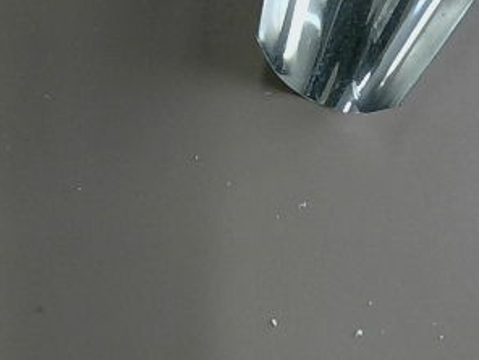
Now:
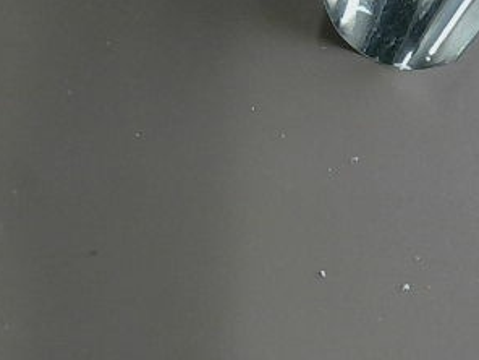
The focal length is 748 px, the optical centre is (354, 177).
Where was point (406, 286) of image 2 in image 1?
[360, 331]
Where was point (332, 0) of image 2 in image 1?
[271, 45]
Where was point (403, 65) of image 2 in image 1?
[349, 108]
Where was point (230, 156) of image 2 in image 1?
[175, 206]
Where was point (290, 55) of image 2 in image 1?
[233, 101]
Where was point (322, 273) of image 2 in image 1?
[273, 322]
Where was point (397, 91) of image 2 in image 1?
[343, 135]
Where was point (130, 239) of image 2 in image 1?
[75, 294]
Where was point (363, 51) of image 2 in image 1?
[306, 95]
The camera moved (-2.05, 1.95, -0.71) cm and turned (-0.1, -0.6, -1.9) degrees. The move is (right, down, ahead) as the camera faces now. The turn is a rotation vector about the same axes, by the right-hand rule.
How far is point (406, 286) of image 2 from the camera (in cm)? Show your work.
In image 1: (360, 331)
Lens distortion: small
Without the rotation = (360, 331) rotated by (0.1, 0.6, 1.9) degrees = (363, 330)
Parallax in y = 330 − 286 = 44 px
Pixels from centre = 330 − 177 = 153 px
Depth = (focal length × move down − pixels from centre × move ahead) / parallax = (748 × 1.95 − 153 × (-0.71)) / 44 = (1458.6 − (-108.63)) / 44 = 1567.23 / 44 = 35.6 cm
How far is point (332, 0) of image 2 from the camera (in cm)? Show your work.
In image 1: (271, 45)
Lens distortion: small
Without the rotation = (271, 45) rotated by (0.1, 0.6, 1.9) degrees = (283, 41)
Parallax in x = 283 − 332 = -49 px
Pixels from centre = 283 − 354 = -71 px
Depth = (focal length × move right − pixels from centre × move ahead) / parallax = (748 × (-2.05) − (-71) × (-0.71)) / (-49) = (-1533.4 − 50.41) / (-49) = -1583.81 / (-49) = 32.3 cm
